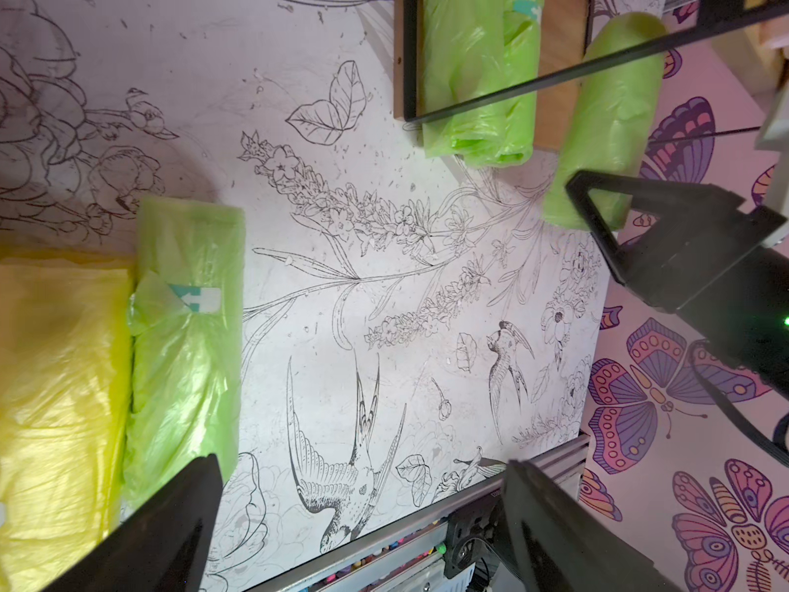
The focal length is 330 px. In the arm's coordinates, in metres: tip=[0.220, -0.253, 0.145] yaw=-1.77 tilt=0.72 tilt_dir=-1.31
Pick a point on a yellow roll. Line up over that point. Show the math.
Yellow roll: pixel (40, 334)
Where the gripper would land: (226, 348)
Offset right in the picture ≈ -0.073 m
Offset up in the picture ≈ 0.033 m
Picture right, in the arm's axes = (cos(yaw), sin(yaw)) = (cos(-1.77), sin(-1.77)) = (-0.198, -0.980)
Picture up, in the arm's axes = (-sin(yaw), cos(yaw)) = (0.980, -0.198)
Move = offset right * picture right + offset up * picture up = -0.073 * (-0.198, -0.980) + 0.033 * (0.980, -0.198) = (0.047, 0.065) m
Target = tip + move = (0.220, -0.253) + (0.047, 0.065) = (0.267, -0.188) m
Length of the move = sqrt(0.047^2 + 0.065^2) = 0.080 m
Lined up already (within 0.02 m)? 0.080 >= 0.02, so no
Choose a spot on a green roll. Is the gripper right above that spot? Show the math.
Green roll: pixel (612, 122)
Where the gripper would land: (226, 348)
Offset right in the picture ≈ 0.236 m
Offset up in the picture ≈ 0.134 m
Picture right, in the arm's axes = (cos(yaw), sin(yaw)) = (cos(-1.77), sin(-1.77)) = (-0.198, -0.980)
Picture up, in the arm's axes = (-sin(yaw), cos(yaw)) = (0.980, -0.198)
Move = offset right * picture right + offset up * picture up = 0.236 * (-0.198, -0.980) + 0.134 * (0.980, -0.198) = (0.085, -0.258) m
Target = tip + move = (0.220, -0.253) + (0.085, -0.258) = (0.305, -0.511) m
Length of the move = sqrt(0.085^2 + (-0.258)^2) = 0.272 m
Lined up (within 0.02 m)? 0.272 >= 0.02, so no
